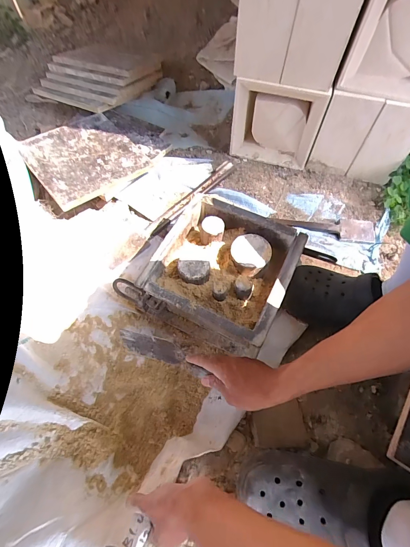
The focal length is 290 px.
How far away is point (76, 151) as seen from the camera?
694 mm

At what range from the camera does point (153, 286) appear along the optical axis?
49.4 cm

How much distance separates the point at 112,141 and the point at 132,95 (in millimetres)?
189

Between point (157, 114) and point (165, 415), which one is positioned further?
point (157, 114)

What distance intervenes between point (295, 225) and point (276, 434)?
0.439m

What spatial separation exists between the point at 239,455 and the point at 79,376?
12.29 inches

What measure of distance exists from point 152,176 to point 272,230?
35.5 cm

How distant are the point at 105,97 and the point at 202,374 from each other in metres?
0.721

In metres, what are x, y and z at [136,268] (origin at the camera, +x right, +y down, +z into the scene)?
(-0.151, -0.010, 0.639)

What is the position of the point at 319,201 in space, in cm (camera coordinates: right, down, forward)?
(28.3, -17.7, 72.2)

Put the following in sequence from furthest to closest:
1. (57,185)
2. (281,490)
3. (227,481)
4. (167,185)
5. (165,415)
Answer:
(167,185) > (57,185) > (165,415) > (227,481) > (281,490)

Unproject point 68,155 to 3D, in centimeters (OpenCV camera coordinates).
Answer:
(-32.0, -27.8, 68.5)

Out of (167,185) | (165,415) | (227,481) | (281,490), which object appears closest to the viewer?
(281,490)

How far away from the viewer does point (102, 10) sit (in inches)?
40.61

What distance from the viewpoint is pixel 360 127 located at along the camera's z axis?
2.104 feet

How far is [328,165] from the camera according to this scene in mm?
744

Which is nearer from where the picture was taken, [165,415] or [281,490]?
[281,490]

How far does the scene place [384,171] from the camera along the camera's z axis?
2.340ft

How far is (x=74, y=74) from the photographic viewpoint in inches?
30.79

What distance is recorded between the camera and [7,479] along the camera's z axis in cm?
46.0

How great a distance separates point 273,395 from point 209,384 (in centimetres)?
10.9

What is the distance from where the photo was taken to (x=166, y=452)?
0.452 meters

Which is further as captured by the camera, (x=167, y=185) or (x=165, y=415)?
(x=167, y=185)
